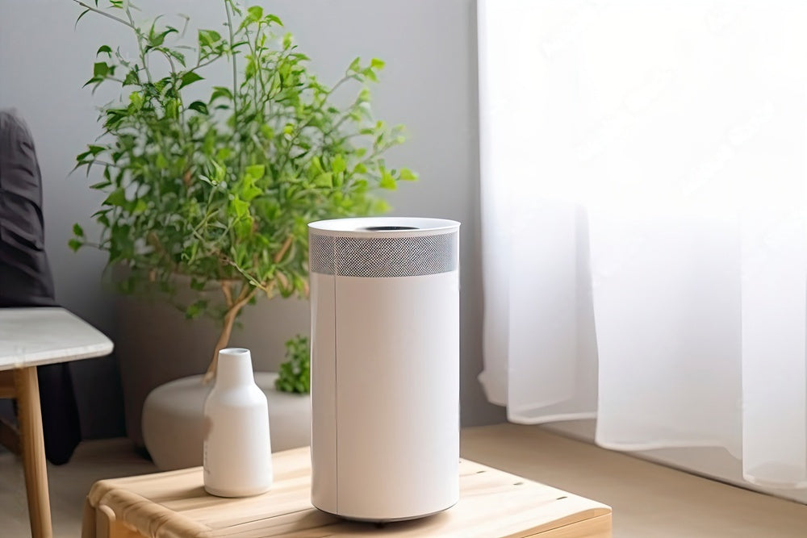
To fit around the cylindrical air purifier located at (386, 365), the fingers should spread 20 centimetres.
A grasp on the white ceramic vase requires a jaw opening of about 9 centimetres.
At full length, the air purifier top panel located at (384, 246) measures close to 20 centimetres.
The overall length of the small white pot located at (187, 420) works out to 30 centimetres.
Between the small green plant located at (295, 367) and the air purifier top panel located at (384, 246), the more distant from the lens is the small green plant.
In real life, the white ceramic vase is about 21 centimetres long.
The true length of the cylindrical air purifier located at (386, 365), not its pixel size, is 40 centimetres.
